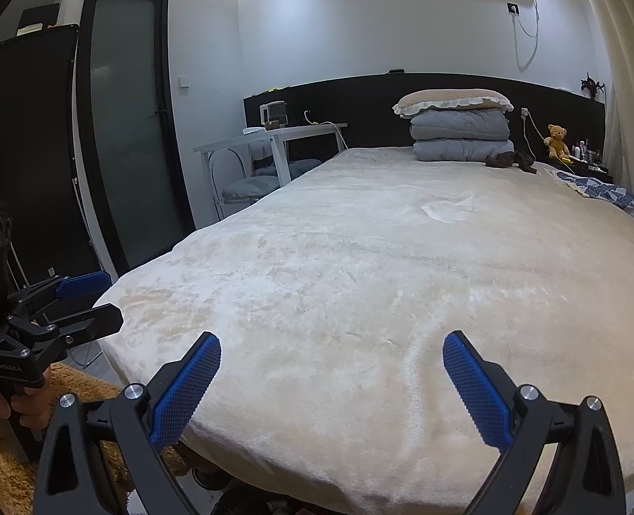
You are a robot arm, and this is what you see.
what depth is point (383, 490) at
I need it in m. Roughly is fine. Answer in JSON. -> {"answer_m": 0.16}
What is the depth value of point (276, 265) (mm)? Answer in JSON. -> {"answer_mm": 466}
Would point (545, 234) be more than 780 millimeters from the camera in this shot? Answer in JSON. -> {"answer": false}
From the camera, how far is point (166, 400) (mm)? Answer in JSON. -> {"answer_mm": 66}
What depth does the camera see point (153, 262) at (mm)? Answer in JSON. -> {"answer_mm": 555}
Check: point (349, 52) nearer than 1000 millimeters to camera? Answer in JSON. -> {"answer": false}
